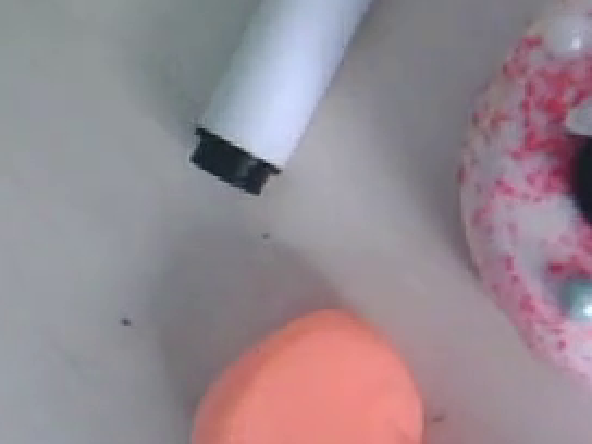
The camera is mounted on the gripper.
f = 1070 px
> Measure the point at [573, 334] to the point at [429, 410], straight line. Give it in inches.
1.7
> If I'm looking through this camera, how far away is the point at [114, 53] in inches?
7.4
> Depth ordering question: the point at [429, 410] in front of the point at [573, 334] relative to the camera? Write 1 for yes and 0 for no.
0
> Find the distance between the point at [101, 9] and the camera. Give it in inches.
7.4
> The point at [101, 9] from the point at [381, 179], distance in inches?
2.2
